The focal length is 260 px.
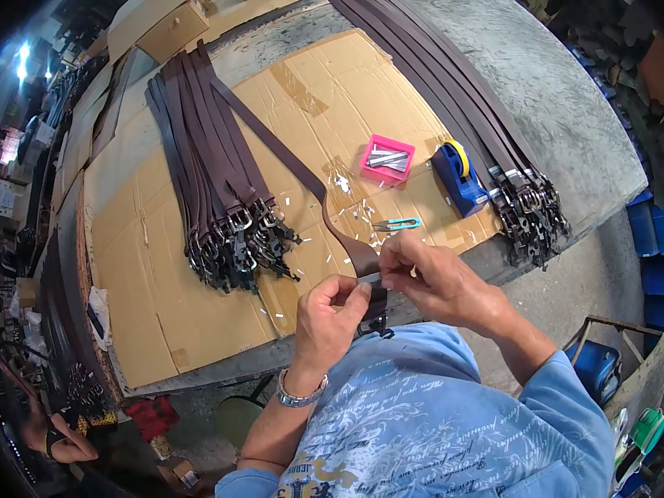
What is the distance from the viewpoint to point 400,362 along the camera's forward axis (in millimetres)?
326

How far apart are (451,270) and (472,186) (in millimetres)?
325

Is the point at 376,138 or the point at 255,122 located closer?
the point at 376,138

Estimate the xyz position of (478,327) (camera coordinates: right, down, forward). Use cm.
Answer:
(14.9, 7.9, 22.0)

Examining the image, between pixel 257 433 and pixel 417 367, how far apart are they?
0.25 metres

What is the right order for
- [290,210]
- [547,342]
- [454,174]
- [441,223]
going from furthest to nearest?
[290,210]
[441,223]
[454,174]
[547,342]

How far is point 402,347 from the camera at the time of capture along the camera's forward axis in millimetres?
371

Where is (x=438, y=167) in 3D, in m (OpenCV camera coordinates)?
(0.237, -0.186, 0.519)

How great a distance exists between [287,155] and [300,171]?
0.200ft

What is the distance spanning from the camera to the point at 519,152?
0.48 meters

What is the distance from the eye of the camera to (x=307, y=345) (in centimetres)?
26.2

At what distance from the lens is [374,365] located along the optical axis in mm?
333

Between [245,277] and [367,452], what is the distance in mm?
487

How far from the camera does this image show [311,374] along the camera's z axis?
26.0 cm

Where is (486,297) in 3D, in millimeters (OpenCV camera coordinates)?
(155, 48, 220)

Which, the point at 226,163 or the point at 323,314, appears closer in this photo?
the point at 323,314

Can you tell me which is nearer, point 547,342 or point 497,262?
point 547,342

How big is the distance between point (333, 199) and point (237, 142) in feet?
1.08

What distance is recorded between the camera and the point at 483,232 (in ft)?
1.64

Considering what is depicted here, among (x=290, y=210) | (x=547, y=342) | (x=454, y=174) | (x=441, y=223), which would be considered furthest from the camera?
(x=290, y=210)

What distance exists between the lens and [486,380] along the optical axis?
1102 millimetres

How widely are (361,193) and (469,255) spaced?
280mm

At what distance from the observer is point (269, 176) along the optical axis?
23.89 inches
